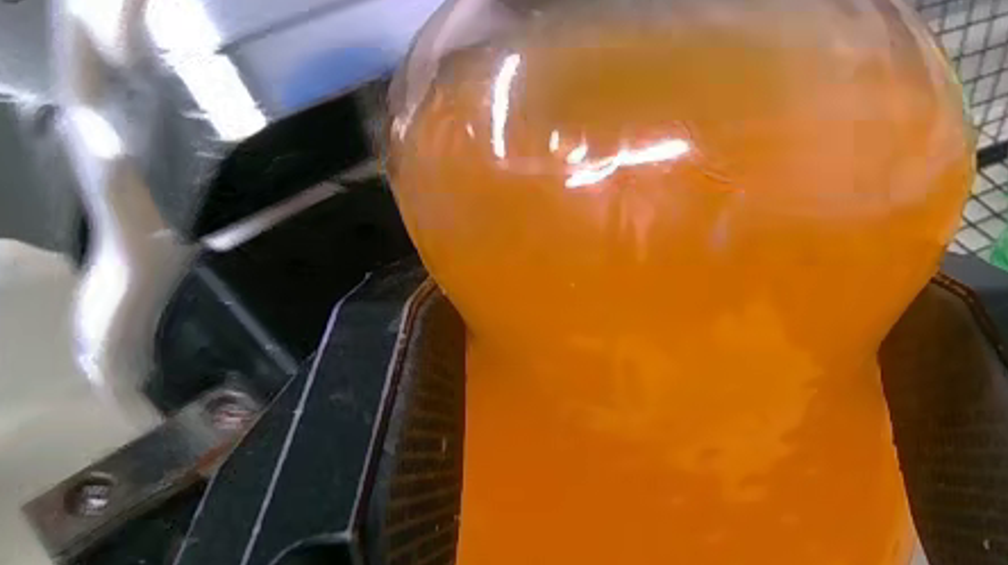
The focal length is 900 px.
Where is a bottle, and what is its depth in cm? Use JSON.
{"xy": [682, 137], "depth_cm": 7.1}
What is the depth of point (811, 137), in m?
0.071
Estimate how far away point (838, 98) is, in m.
0.073
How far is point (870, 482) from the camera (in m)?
0.093
